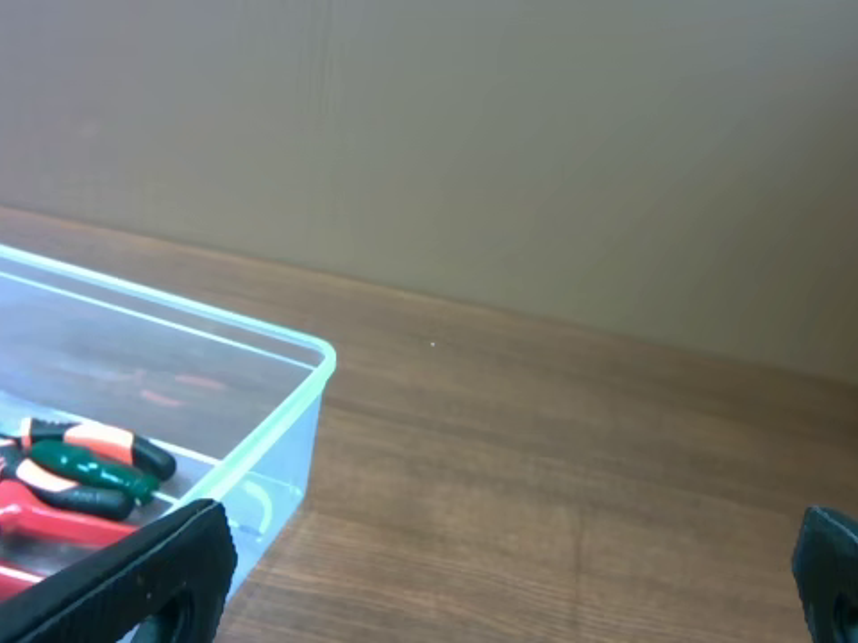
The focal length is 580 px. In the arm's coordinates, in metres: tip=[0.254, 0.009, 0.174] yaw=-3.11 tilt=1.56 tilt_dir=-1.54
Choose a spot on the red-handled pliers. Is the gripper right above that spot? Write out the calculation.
Red-handled pliers: pixel (0, 522)
Where the gripper would land: below the picture
Error right in the picture ~ -0.207 m
Error up in the picture ~ 0.130 m
Picture right, in the arm's axes = (cos(yaw), sin(yaw)) = (cos(-3.11), sin(-3.11)) = (-1.000, -0.032)
Picture up, in the arm's axes = (-sin(yaw), cos(yaw)) = (0.032, -1.000)
Move = error right * picture right + error up * picture up = -0.207 * (-1.000, -0.032) + 0.130 * (0.032, -1.000) = (0.211, -0.123) m
New position = tip + move = (0.254, 0.009) + (0.211, -0.123) = (0.465, -0.114) m
Length of the move = sqrt(0.211**2 + (-0.123)**2) = 0.244 m
Lined up (within 0.02 m)? 0.244 >= 0.02, so no
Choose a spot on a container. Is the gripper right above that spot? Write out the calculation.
Container: pixel (286, 420)
Where the gripper would land: below the picture
Error right in the picture ~ -0.080 m
Error up in the picture ~ 0.135 m
Picture right, in the arm's axes = (cos(yaw), sin(yaw)) = (cos(-3.11), sin(-3.11)) = (-1.000, -0.032)
Picture up, in the arm's axes = (-sin(yaw), cos(yaw)) = (0.032, -1.000)
Move = error right * picture right + error up * picture up = -0.080 * (-1.000, -0.032) + 0.135 * (0.032, -1.000) = (0.084, -0.132) m
New position = tip + move = (0.254, 0.009) + (0.084, -0.132) = (0.338, -0.123) m
Length of the move = sqrt(0.084**2 + (-0.132)**2) = 0.156 m
Lined up (within 0.02 m)? 0.156 >= 0.02, so no
